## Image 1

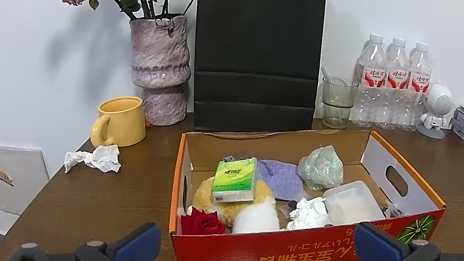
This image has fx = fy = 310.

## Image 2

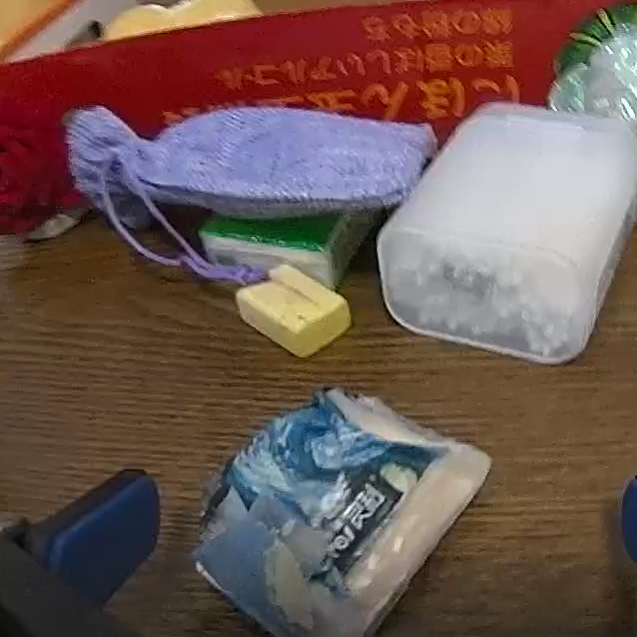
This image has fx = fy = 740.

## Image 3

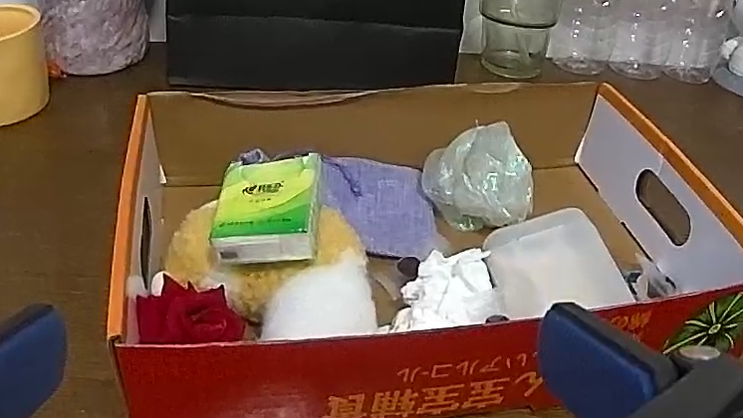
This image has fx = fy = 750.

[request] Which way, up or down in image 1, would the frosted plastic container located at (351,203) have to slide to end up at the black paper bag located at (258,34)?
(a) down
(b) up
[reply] b
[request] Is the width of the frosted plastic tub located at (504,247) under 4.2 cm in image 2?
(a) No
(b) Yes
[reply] a
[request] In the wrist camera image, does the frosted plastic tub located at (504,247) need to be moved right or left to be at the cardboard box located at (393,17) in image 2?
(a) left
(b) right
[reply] a
